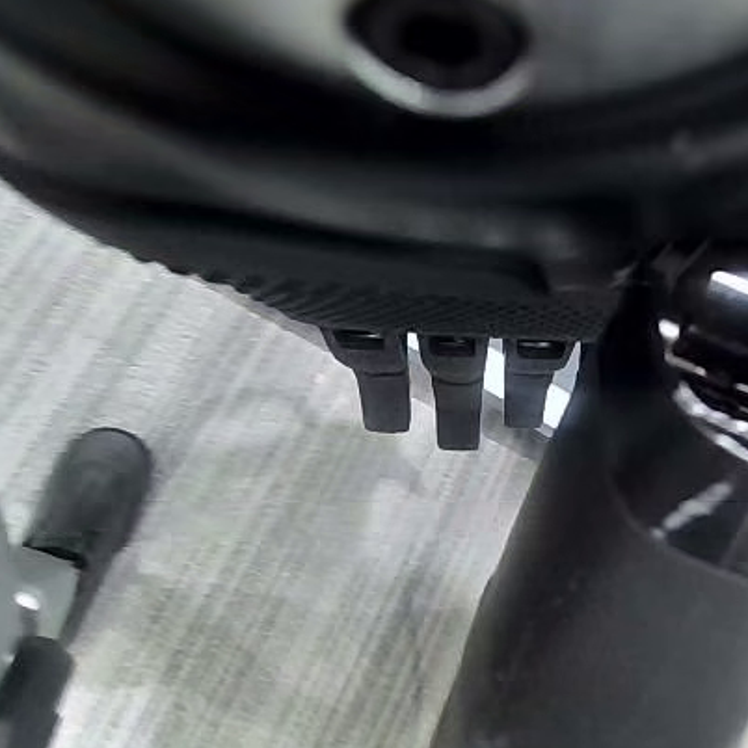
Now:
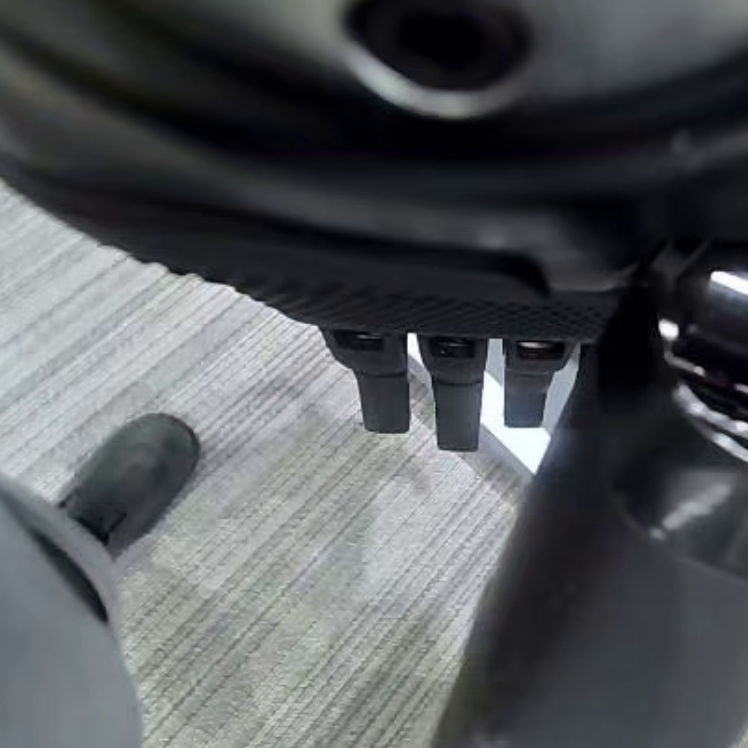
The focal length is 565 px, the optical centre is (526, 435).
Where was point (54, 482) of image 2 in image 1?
[16, 523]
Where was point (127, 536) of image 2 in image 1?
[109, 552]
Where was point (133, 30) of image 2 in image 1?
on the gripper
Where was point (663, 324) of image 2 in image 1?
on the gripper
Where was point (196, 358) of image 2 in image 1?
[119, 360]
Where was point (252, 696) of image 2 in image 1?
[281, 669]
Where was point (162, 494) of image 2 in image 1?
[130, 503]
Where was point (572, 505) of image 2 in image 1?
on the gripper
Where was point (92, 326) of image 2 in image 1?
[0, 354]
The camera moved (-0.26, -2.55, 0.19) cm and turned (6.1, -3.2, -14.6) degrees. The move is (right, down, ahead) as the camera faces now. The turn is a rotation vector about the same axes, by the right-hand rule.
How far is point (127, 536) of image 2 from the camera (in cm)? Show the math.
Same point in image 1: (109, 552)
Lens distortion: small
Corrected for the turn = (109, 552) rotated by (-6.1, 3.2, 14.6) degrees = (126, 506)
Disparity in y = 506 − 536 = -30 px
Pixels from centre = 506 − 435 = 71 px
Depth = (focal length × move down − pixels from centre × move ahead) / disparity = (565 × (-2.55) − 71 × 0.19) / (-30) = (-1440.75 − 13.49) / (-30) = -1454.24 / (-30) = 48.5 cm
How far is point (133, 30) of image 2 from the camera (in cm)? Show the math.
Same point in image 1: it moves with the camera, so can't triangulate
Depth ≈ 4.2 cm
